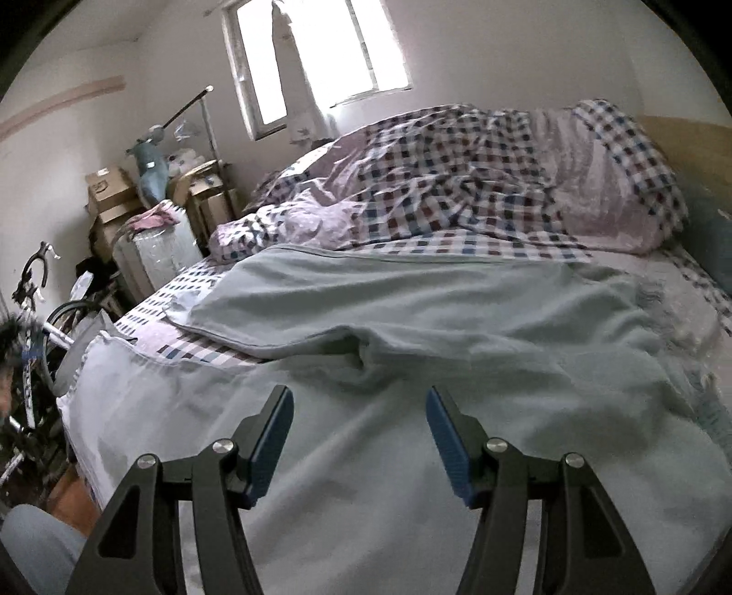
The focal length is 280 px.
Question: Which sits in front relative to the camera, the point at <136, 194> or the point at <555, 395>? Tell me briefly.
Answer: Should be the point at <555, 395>.

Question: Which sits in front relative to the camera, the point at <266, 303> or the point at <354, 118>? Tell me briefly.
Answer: Should be the point at <266, 303>.

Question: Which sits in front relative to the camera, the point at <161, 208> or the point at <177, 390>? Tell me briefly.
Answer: Should be the point at <177, 390>.

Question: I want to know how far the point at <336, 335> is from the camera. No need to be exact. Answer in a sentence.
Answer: I'd say 10 in.

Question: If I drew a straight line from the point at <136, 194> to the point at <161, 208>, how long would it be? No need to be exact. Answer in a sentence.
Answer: My estimate is 16 in.

